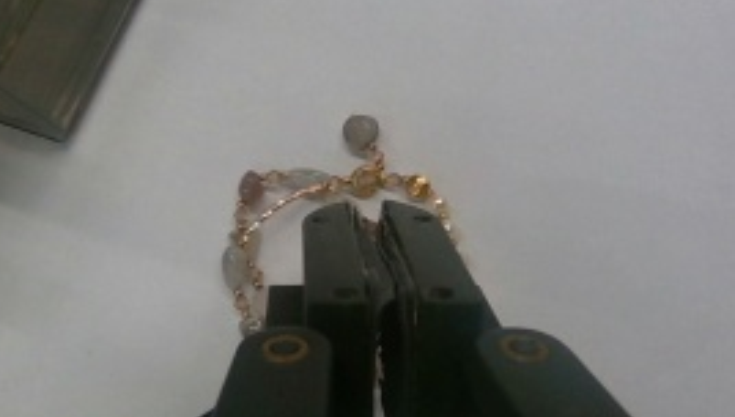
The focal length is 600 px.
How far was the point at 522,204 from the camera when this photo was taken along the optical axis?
15.1 cm

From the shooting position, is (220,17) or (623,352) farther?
(220,17)

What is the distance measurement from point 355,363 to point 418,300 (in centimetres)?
1.2

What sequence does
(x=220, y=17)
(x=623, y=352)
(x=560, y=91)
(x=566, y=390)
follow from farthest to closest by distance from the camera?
(x=220, y=17)
(x=560, y=91)
(x=623, y=352)
(x=566, y=390)

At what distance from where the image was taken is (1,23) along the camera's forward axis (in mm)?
141

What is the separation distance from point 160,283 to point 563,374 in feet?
0.39

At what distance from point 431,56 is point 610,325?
8.2 cm

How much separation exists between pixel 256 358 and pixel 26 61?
126mm

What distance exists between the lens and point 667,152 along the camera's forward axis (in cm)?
15.0

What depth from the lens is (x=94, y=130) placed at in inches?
6.93

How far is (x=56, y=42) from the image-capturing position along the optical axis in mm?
160

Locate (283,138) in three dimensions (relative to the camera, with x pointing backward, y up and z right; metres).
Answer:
(-0.166, 0.019, -0.024)

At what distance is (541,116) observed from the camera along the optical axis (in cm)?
15.7

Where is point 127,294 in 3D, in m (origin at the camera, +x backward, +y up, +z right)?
(-0.159, -0.024, -0.066)

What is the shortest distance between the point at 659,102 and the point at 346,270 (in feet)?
0.35

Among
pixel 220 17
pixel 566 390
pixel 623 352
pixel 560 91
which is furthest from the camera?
pixel 220 17

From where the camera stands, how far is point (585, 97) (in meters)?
0.16

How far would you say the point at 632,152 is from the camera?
0.496 ft

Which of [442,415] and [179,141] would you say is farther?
[179,141]

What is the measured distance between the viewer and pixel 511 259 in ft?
0.48

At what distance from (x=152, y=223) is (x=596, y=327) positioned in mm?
118

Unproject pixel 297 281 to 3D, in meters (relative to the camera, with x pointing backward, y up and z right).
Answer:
(-0.153, -0.019, -0.018)

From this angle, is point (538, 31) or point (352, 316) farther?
point (538, 31)
